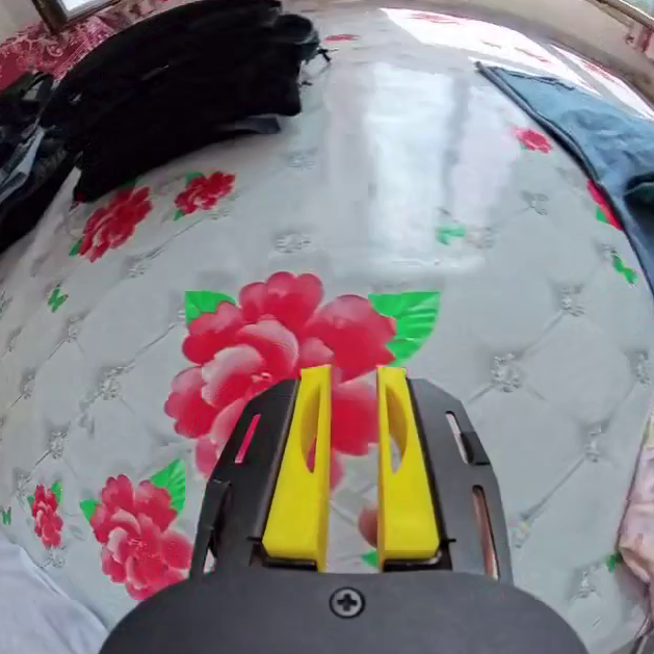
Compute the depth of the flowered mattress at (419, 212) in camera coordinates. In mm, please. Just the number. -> 339
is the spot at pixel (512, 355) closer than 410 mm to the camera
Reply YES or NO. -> YES
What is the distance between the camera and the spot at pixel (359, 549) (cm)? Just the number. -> 20.5
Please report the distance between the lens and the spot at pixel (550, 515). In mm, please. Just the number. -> 192
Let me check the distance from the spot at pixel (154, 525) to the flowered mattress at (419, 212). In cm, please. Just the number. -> 46.4
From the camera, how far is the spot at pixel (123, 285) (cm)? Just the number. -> 35.3
